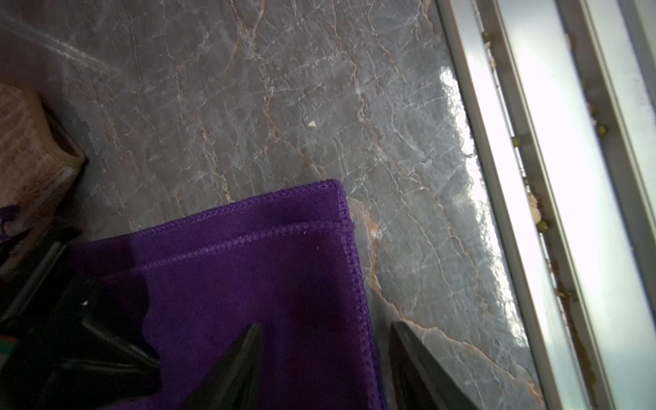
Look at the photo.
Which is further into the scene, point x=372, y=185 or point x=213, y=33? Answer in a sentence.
When point x=372, y=185 and point x=213, y=33 are compared by camera distance, the farther is point x=213, y=33.
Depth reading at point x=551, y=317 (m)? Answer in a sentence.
The estimated depth of point x=551, y=317 from the camera is 0.102m.
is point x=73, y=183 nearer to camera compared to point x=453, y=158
Nope
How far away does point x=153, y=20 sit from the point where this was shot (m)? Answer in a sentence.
From the lens, point x=153, y=20 is about 0.166m away.
